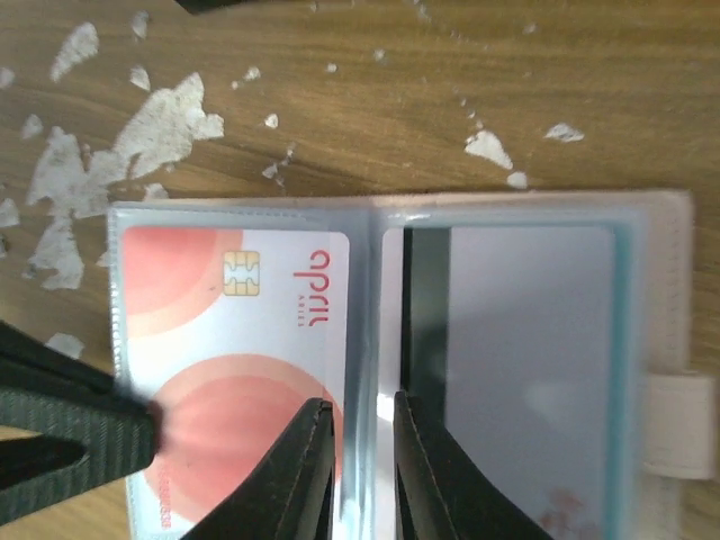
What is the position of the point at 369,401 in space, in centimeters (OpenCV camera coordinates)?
(0.2, 3.4, 11.7)

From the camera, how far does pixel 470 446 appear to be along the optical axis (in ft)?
0.355

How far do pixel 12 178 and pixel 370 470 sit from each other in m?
0.183

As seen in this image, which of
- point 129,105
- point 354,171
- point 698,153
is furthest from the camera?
point 129,105

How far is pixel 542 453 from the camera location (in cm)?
10.5

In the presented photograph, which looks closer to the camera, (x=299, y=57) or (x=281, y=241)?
(x=281, y=241)

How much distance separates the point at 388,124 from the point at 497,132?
0.031 metres

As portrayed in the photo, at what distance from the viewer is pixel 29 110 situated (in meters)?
0.176

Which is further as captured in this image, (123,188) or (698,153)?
(123,188)

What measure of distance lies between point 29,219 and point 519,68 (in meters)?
0.188

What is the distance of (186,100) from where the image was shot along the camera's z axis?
15.1 centimetres

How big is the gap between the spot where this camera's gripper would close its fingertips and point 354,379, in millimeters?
21

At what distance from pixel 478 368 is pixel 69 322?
154 millimetres

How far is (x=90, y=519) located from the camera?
163mm

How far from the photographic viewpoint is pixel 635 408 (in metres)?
0.104

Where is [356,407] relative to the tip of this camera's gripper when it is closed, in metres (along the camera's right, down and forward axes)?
(-0.002, 0.003, 0.020)

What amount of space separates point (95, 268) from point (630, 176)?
0.580 ft

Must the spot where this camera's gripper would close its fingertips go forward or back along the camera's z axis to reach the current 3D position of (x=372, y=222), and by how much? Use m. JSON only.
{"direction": "forward", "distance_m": 0.028}

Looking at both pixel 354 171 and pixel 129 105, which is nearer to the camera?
pixel 354 171

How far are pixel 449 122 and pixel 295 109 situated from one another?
49 mm

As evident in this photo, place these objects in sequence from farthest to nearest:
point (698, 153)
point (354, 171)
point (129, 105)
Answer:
point (129, 105)
point (354, 171)
point (698, 153)

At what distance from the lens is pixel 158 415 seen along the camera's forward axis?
11.2 cm

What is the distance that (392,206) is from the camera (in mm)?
126

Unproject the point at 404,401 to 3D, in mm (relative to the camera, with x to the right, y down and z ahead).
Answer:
(8, 26, 88)

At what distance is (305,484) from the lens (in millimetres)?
68

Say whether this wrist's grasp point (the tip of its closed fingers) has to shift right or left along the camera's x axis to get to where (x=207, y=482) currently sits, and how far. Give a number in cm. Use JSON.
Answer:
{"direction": "left", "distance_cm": 4.0}

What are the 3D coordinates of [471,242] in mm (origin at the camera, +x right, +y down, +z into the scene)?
(27, -7, 107)
